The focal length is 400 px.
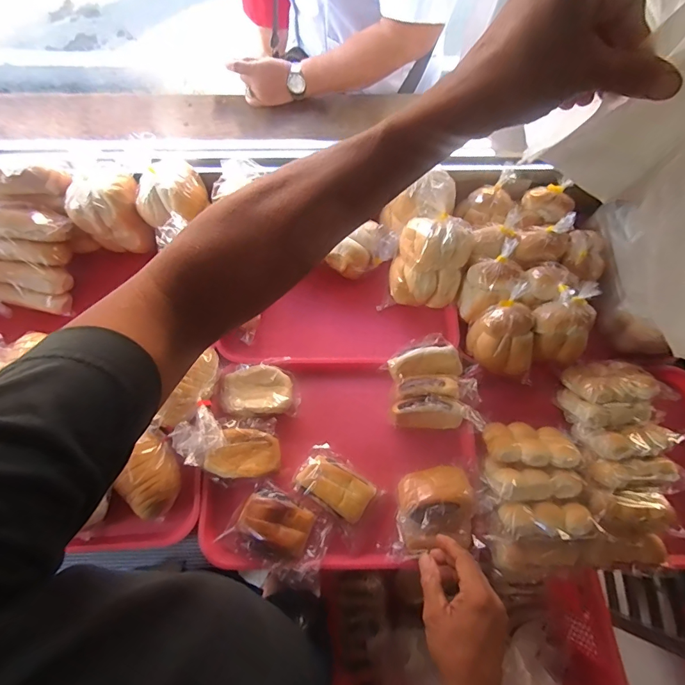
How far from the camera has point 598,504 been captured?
585 mm

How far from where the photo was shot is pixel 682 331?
0.368m

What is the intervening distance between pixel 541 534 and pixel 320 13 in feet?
3.177

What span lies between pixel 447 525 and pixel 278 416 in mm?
300

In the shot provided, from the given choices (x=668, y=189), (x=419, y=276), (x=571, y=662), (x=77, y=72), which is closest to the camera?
(x=668, y=189)

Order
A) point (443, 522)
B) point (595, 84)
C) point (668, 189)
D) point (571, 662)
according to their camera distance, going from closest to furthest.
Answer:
point (595, 84) → point (668, 189) → point (443, 522) → point (571, 662)

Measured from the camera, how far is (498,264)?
2.068ft

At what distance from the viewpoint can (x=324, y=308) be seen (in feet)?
2.348

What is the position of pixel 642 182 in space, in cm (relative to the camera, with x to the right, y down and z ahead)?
(25.0, -13.3, 33.9)

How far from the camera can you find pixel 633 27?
237 mm

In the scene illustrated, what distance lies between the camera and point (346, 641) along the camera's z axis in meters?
0.819

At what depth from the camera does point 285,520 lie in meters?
0.583

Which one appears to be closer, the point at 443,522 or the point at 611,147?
the point at 611,147

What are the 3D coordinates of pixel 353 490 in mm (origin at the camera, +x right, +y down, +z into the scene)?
(15, 220, 602)

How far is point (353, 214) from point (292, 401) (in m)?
0.410

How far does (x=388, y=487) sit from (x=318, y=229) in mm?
482

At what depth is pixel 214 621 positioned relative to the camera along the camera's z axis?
0.311 meters

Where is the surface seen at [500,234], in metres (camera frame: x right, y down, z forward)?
(0.256, -0.175, 0.657)

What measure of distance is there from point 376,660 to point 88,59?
284.4 centimetres

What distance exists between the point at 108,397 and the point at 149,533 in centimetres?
50.3

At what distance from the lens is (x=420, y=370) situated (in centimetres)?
63.5

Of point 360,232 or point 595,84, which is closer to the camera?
point 595,84
